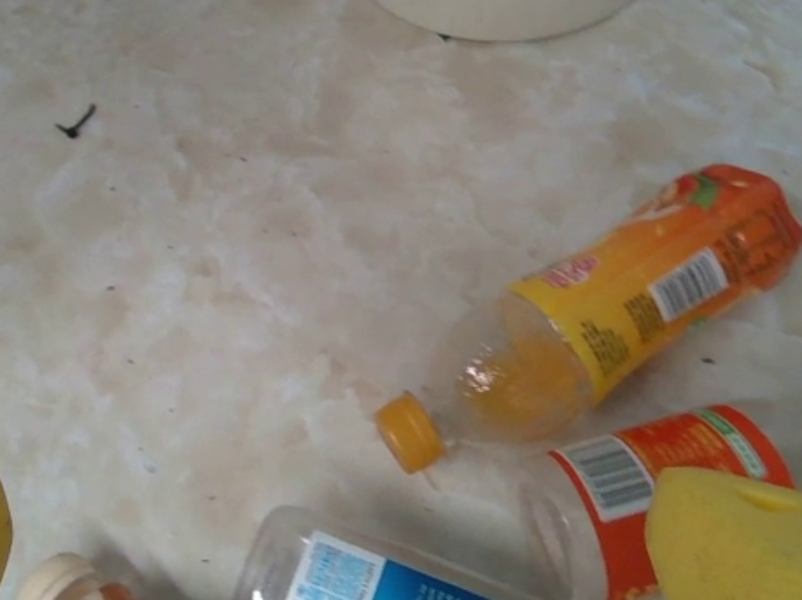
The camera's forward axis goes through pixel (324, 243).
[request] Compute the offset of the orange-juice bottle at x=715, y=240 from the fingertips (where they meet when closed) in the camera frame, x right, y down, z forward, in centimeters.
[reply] (16.6, -3.7, 19.8)
